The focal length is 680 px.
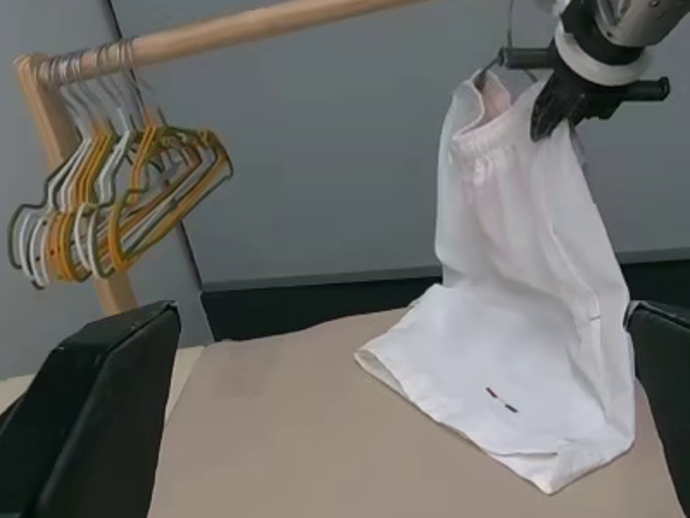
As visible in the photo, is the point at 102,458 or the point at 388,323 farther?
the point at 388,323

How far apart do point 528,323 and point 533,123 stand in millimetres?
174

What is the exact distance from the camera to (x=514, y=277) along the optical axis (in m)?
0.587

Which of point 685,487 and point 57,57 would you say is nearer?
point 685,487

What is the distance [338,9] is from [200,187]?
261 mm

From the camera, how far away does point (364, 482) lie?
1.543 ft

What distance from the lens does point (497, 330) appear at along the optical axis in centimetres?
61.2

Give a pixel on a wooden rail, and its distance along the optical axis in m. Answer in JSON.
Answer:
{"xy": [338, 4], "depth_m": 0.620}

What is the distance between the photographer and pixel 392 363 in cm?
60.0

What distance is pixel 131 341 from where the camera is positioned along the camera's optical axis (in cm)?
8.1

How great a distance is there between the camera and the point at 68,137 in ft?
2.273

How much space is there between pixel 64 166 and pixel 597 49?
0.501 m

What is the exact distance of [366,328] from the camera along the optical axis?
0.690 meters

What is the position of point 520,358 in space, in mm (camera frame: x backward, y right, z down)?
(-568, 147, 84)

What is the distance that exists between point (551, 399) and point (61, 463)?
0.489m

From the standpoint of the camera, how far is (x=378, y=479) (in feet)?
1.539

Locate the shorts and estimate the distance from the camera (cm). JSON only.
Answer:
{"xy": [526, 306], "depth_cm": 59.6}

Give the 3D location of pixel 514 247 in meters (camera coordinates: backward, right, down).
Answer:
(-0.580, 0.145, -0.009)

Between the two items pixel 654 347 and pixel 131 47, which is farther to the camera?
pixel 131 47
